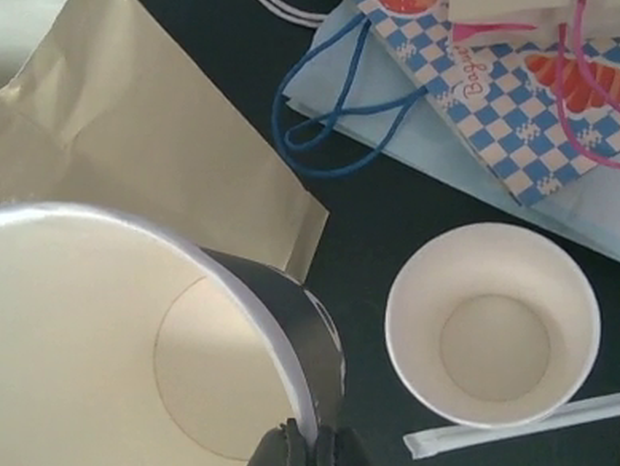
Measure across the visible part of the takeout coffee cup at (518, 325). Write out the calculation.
Physical size: about 8.8 cm
Endpoints: (386, 325), (600, 325)
Apparent size = 600 - 386 = 214 px
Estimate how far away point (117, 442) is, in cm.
16.4
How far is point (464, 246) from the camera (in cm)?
29.1
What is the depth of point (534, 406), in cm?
27.1
